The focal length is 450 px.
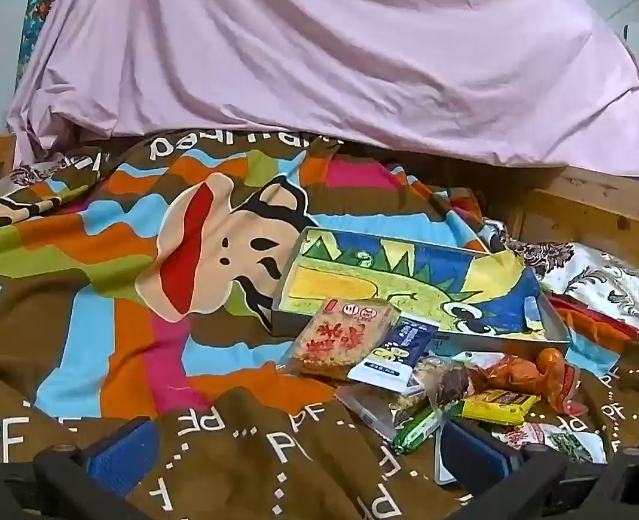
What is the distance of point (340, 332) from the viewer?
1.360 feet

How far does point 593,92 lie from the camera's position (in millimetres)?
832

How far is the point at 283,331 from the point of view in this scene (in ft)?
1.584

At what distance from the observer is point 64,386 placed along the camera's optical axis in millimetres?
262

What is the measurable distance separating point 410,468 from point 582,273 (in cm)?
50.7

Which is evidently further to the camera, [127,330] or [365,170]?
[365,170]

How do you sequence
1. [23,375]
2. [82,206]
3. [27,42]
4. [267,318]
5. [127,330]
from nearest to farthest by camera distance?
1. [23,375]
2. [127,330]
3. [267,318]
4. [82,206]
5. [27,42]

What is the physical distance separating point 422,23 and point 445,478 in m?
0.900

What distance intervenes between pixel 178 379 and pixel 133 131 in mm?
720

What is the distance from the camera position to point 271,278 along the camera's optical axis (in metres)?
0.591

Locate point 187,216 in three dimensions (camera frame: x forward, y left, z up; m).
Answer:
(0.592, 0.180, 0.062)

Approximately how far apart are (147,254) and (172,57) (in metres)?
0.615

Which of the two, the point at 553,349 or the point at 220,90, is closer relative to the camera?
the point at 553,349

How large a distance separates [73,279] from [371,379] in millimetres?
283

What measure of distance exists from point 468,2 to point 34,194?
94.1cm

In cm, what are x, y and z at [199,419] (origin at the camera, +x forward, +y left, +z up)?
(27.3, 8.0, -10.5)

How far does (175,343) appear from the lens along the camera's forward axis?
1.254 ft

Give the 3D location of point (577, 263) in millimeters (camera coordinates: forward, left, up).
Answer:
(644, -424, 6)

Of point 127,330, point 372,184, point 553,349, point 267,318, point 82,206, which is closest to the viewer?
point 127,330

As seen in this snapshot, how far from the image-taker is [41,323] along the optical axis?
0.309 m

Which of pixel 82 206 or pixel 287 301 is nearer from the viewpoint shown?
pixel 287 301

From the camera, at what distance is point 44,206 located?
546 mm

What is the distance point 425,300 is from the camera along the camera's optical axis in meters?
0.594
